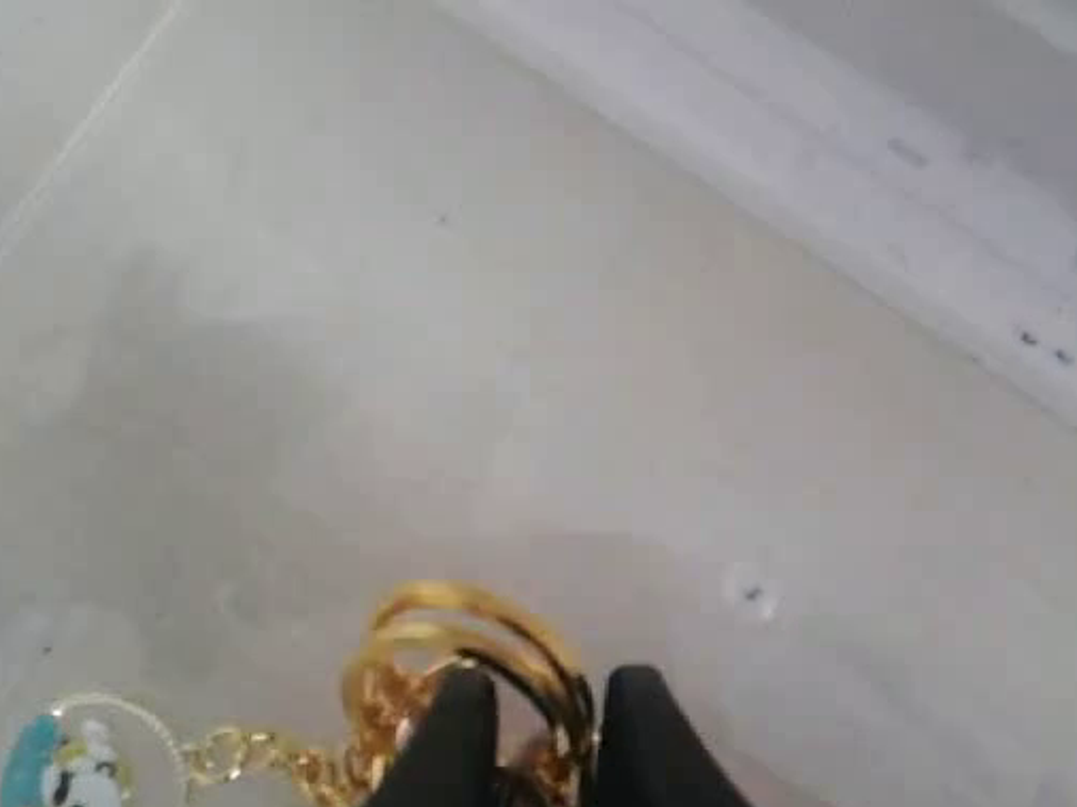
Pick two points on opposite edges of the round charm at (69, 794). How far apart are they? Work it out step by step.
Actual size: about 2.5 cm
Edges: (1, 794), (188, 794)
Size in pixels = 188 - 1 = 187 px
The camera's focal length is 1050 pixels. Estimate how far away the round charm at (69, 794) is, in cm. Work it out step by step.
Depth = focal length * actual size / size in pixels = 1050 * 2.5 / 187 = 14.0 cm
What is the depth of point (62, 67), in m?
0.16
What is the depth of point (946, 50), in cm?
15.0
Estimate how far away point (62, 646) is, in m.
0.15
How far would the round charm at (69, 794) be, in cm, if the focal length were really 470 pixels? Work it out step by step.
Depth = focal length * actual size / size in pixels = 470 * 2.5 / 187 = 6.3 cm
